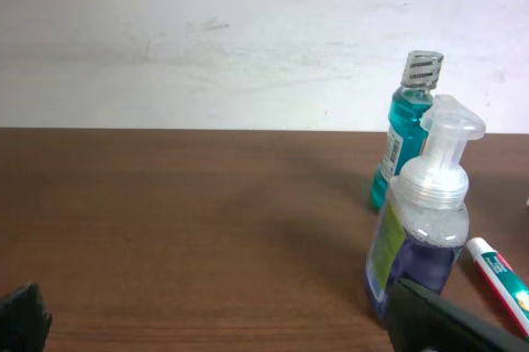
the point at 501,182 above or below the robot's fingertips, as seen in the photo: above
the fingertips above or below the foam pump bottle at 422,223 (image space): below
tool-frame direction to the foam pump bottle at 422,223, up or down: down
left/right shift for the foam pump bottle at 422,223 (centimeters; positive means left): -13
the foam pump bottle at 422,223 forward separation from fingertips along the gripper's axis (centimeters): 13
